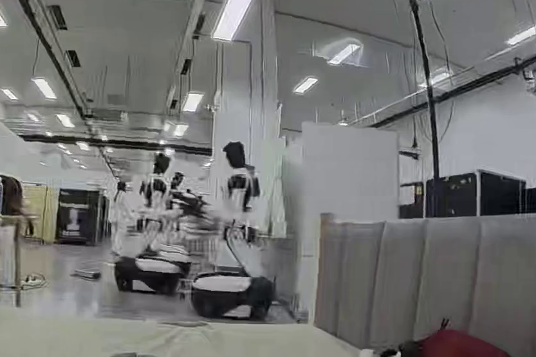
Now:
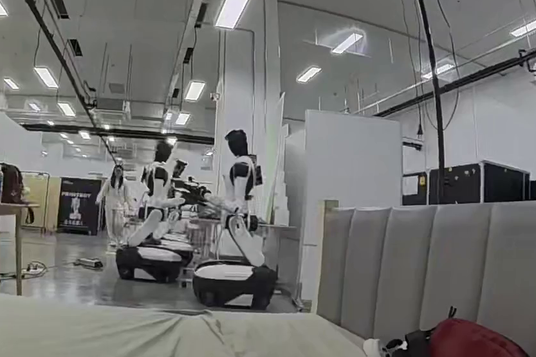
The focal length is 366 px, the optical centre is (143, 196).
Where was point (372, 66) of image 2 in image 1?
[368, 76]
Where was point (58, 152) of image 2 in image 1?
[56, 163]
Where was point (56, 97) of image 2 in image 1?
[55, 108]
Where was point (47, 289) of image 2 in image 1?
[45, 301]
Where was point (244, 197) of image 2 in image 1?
[241, 208]
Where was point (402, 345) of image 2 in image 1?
[396, 355]
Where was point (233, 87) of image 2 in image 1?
[230, 98]
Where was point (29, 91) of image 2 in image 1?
[27, 102]
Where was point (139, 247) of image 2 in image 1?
[138, 258]
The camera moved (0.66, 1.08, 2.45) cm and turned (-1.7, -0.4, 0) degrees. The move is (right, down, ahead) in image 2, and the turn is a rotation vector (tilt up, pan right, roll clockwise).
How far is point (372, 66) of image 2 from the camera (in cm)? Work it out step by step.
Match in image 1: (368, 76)
Lens distortion: too large to triangulate
Estimated depth ~ 663.7 cm
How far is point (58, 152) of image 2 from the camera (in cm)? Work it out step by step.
Match in image 1: (56, 163)
Lens distortion: small
With the camera's turn undone = (56, 163) rotated by (1.7, 0.4, 0) degrees = (58, 152)
Shift in x = 58 - 58 = 0 px, too small to triangulate
Estimated depth ~ 794.0 cm
